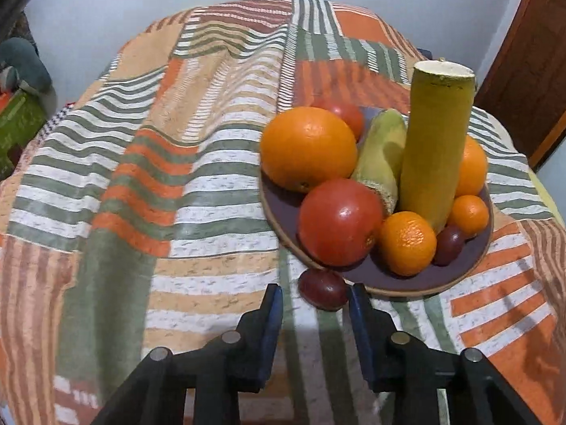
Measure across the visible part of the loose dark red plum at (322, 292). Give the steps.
Actual span ≈ 2.1 cm
Opposite edges: (320, 309), (325, 269)
Span in pixels = √((325 − 320)² + (309 − 269)²) = 40 px
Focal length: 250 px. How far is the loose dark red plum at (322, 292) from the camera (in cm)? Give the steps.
Distance = focal length × actual span ÷ span in pixels = 250 × 2.1 ÷ 40 = 13.1 cm
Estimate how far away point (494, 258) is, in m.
0.158
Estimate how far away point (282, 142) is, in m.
0.134
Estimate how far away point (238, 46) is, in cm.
29.0
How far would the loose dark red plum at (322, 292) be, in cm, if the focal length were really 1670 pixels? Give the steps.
Distance = focal length × actual span ÷ span in pixels = 1670 × 2.1 ÷ 40 = 87.7 cm
